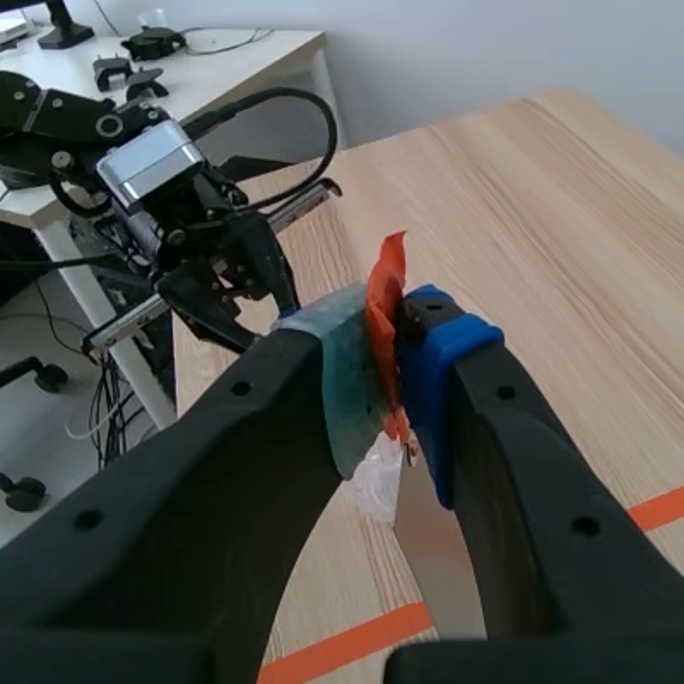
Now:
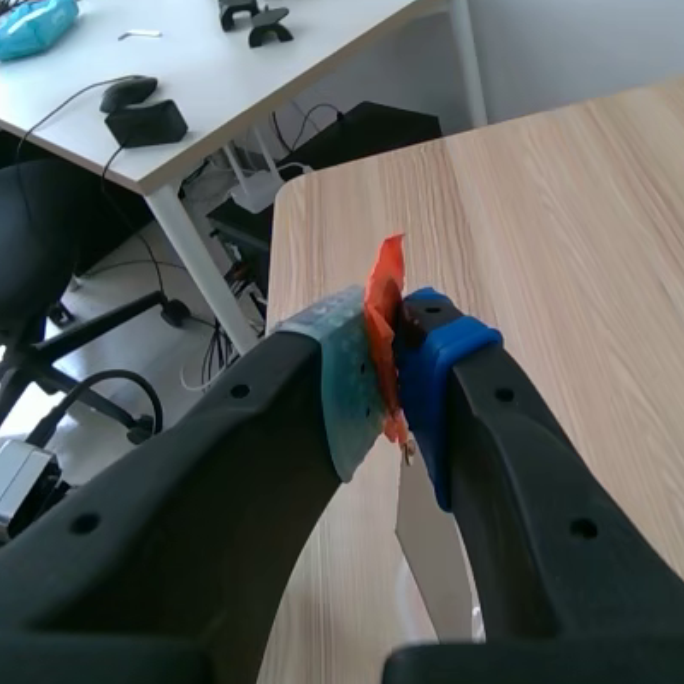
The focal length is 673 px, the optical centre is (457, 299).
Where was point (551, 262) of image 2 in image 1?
[410, 239]
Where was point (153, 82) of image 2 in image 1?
hidden
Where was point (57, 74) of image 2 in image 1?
out of view
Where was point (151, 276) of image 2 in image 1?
[20, 346]
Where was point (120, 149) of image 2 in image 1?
[7, 191]
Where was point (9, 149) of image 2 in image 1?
out of view
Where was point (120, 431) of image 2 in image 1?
out of view
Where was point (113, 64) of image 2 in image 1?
out of view
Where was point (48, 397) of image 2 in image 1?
out of view
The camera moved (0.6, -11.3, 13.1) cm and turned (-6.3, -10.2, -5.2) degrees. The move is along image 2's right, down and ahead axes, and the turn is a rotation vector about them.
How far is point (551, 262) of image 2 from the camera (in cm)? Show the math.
Match in image 1: (410, 239)
Lens distortion: small
With the camera's turn undone = (410, 239) rotated by (6.3, 10.2, 5.2) degrees = (540, 164)
Disparity in y = 164 - 262 = -98 px
Pixels from centre = 164 - 299 = -135 px
Depth = (focal length * move down - pixels from centre * move ahead) / disparity = (673 * (-11.3) - (-135) * 13.1) / (-98) = (-7604.9 - (-1768.5)) / (-98) = -5836.4 / (-98) = 59.6 cm
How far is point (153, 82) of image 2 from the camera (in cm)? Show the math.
Match in image 1: hidden, so can't triangulate
Estimated depth: about 103.2 cm
